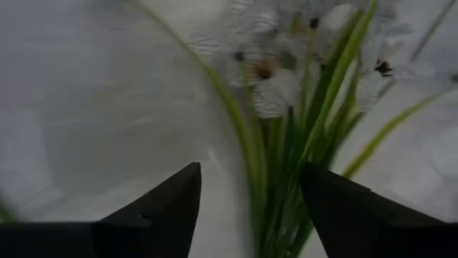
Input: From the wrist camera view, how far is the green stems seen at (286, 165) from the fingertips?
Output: 1.0 in
